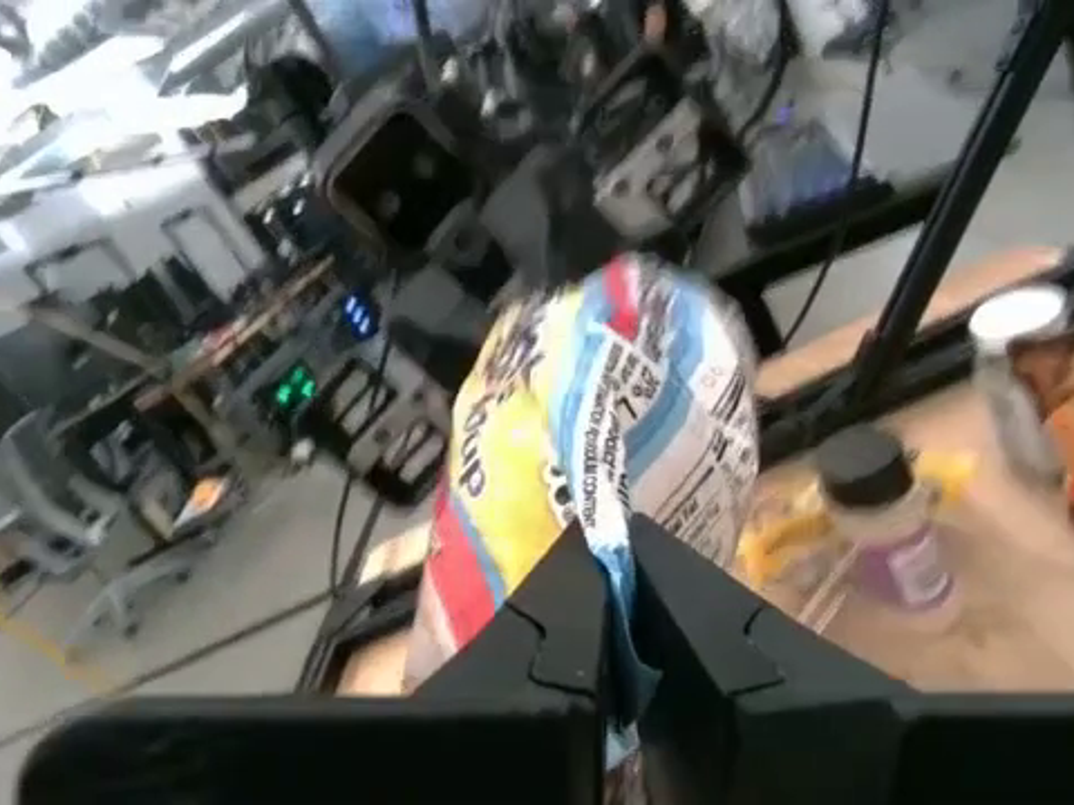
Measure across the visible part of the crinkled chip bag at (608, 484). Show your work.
Real size ≈ 5.6 cm
Opposite edges: (451, 456), (746, 510)
Size in pixels = √((746 - 451)² + (510 - 456)²) = 300 px
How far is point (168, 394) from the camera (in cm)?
409.2
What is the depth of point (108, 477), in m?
3.763
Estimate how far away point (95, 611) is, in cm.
367.6
